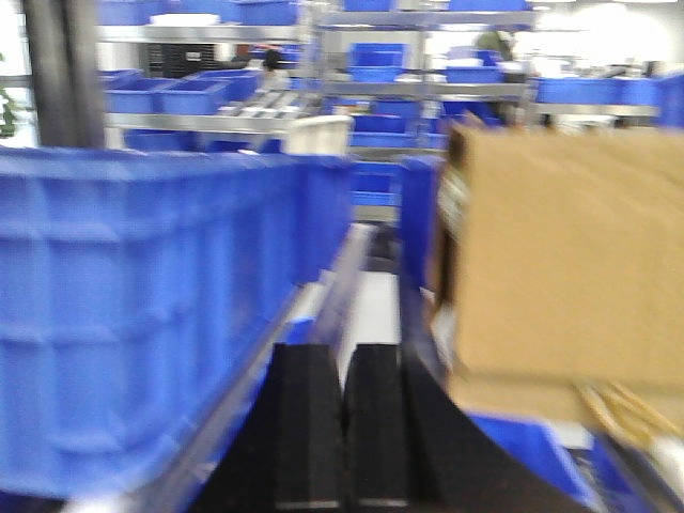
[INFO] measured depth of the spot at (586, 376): 33.7 cm
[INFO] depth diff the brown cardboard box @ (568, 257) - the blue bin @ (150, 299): 5.3 cm
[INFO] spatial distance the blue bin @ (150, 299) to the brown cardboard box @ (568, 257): 24.2 cm
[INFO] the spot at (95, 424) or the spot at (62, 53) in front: The spot at (95, 424)
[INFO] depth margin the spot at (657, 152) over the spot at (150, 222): 5.2 cm
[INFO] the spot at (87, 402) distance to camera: 25.8 cm
